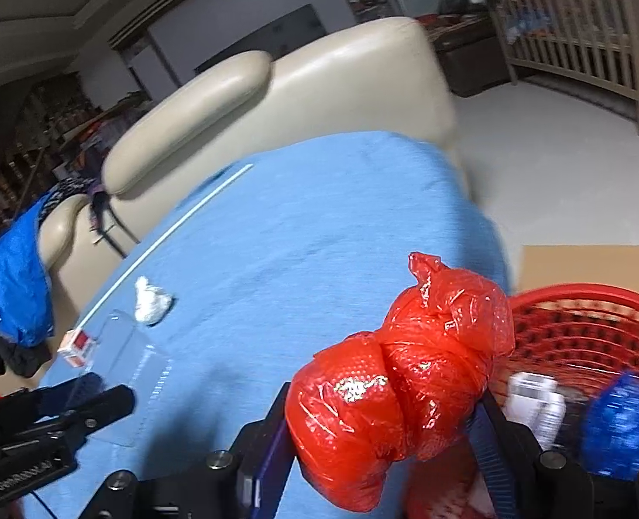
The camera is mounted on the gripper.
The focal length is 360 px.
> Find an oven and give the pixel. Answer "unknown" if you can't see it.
unknown
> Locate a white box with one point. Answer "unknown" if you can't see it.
<536, 400>
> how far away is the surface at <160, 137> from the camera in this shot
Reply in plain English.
Roughly 773 mm.
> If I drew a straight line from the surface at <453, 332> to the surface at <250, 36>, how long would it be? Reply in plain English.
Just about 4922 mm.
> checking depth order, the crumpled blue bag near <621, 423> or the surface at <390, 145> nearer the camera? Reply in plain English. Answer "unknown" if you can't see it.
That would be the crumpled blue bag near <621, 423>.
